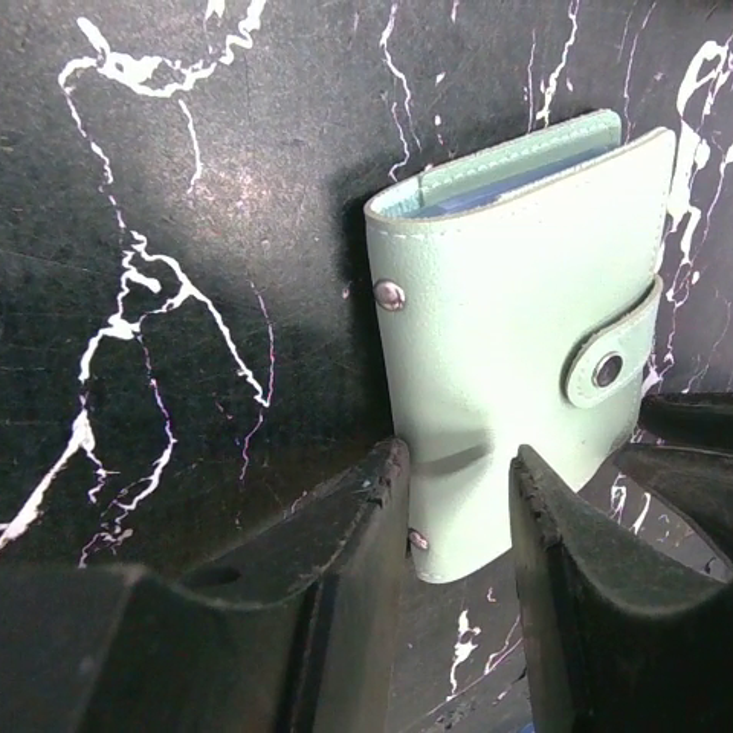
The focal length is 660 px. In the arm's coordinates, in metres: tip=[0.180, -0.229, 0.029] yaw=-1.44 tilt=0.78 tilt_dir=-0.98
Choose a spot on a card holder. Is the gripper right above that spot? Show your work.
Card holder: at (516, 237)
Going straight down, the gripper lands at: (455, 451)
Gap right in the image ≈ 0.011 m
Gap up in the image ≈ 0.049 m
Image right, in the arm's axes = (cos(yaw), sin(yaw)) = (cos(-1.44), sin(-1.44)) = (0.130, -0.991)
Image up, in the arm's axes = (-sin(yaw), cos(yaw)) = (0.991, 0.130)
Move = gap right × image right + gap up × image up = 0.011 × (0.130, -0.991) + 0.049 × (0.991, 0.130) = (0.050, -0.005) m
Target = tip + move = (0.180, -0.229) + (0.050, -0.005) = (0.230, -0.234) m
Distance to move = √(0.050² + (-0.005)²) = 0.050 m
Lined up (within 0.02 m)? 0.050 ≥ 0.02, so no
